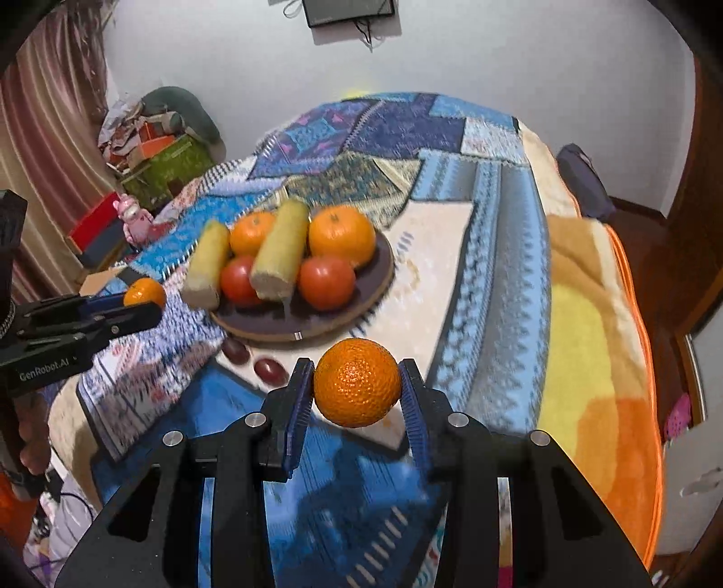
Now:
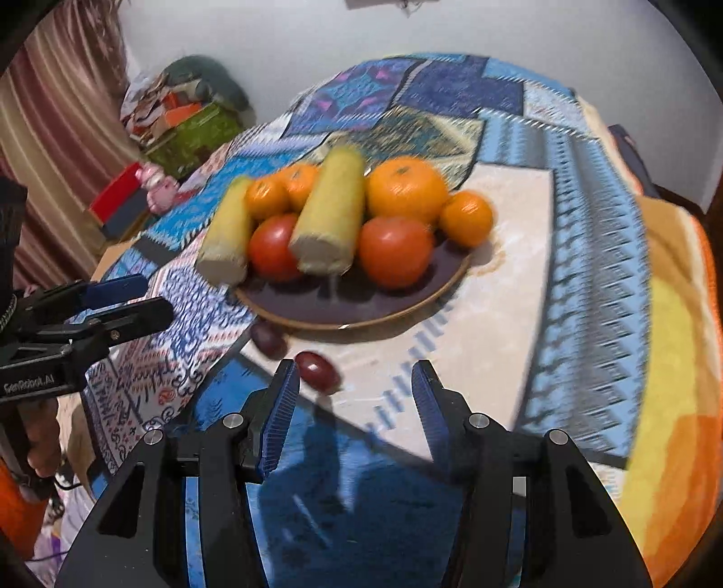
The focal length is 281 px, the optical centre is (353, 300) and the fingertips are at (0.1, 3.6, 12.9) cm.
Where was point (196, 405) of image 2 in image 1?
[183, 402]
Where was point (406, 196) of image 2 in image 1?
[337, 238]
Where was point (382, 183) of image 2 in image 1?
[320, 229]
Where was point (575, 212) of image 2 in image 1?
[487, 237]
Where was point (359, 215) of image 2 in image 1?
[300, 255]
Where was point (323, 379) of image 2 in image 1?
[275, 377]
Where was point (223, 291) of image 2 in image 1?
[201, 315]
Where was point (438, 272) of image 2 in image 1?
[361, 295]
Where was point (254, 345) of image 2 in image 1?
[225, 356]
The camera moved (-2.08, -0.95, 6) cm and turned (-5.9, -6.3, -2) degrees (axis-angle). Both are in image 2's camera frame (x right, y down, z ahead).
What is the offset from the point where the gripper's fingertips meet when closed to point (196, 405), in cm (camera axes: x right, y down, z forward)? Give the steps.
Match in image 1: (183, 402)
Lens distortion: too large to triangulate
Estimated depth ~ 14.7 cm
Right of the camera ~ -9.9 cm
Down from the camera ~ 6.6 cm
From the fingertips = (right, down, depth) - fingertips = (-9.9, 6.6, 14.7) - (0.1, 3.6, 12.9) = (-10.0, 3.0, 1.8) cm
Would the fingertips close on that exact spot? no
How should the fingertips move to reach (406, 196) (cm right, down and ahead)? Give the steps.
Match in image 1: (337, 238)
Lens distortion: too large to triangulate
Estimated depth ~ 17.6 cm
Right of the camera ~ 3.5 cm
Down from the camera ~ -6.9 cm
From the fingertips = (right, down, depth) - fingertips = (3.5, -6.9, 17.6) - (0.1, 3.6, 12.9) = (3.4, -10.5, 4.7) cm
Would the fingertips close on that exact spot? no
